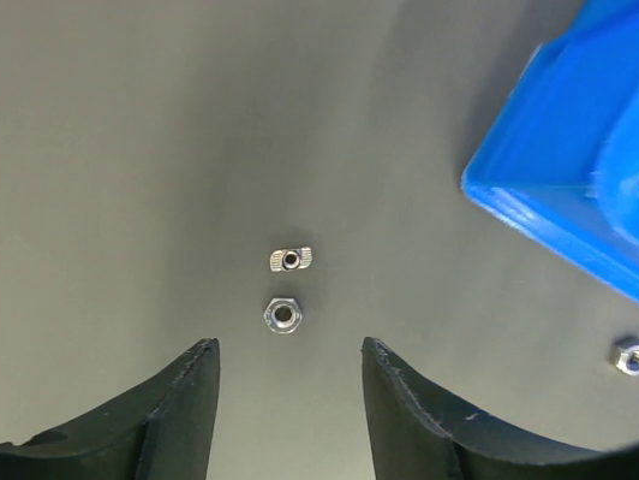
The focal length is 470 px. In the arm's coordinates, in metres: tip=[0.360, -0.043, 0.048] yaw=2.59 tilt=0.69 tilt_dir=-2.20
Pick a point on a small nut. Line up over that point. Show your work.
Small nut: pixel (633, 357)
Going straight down, the gripper lands at: (284, 324)
Offset right in the image ≈ 0.141 m
Offset up in the image ≈ -0.017 m
Image right, in the arm's axes = (cos(yaw), sin(yaw)) = (cos(2.59), sin(2.59)) = (-0.852, 0.524)
Image up, in the arm's axes = (-sin(yaw), cos(yaw)) = (-0.524, -0.852)
Move = offset right × image right + offset up × image up = 0.141 × (-0.852, 0.524) + (-0.017) × (-0.524, -0.852) = (-0.111, 0.088) m
Target = tip + move = (0.360, -0.043) + (-0.111, 0.088) = (0.249, 0.045) m
Length of the move = √((-0.111)² + 0.088²) = 0.142 m
Lined up to begin with (within 0.02 m)? 0.142 ≥ 0.02, so no
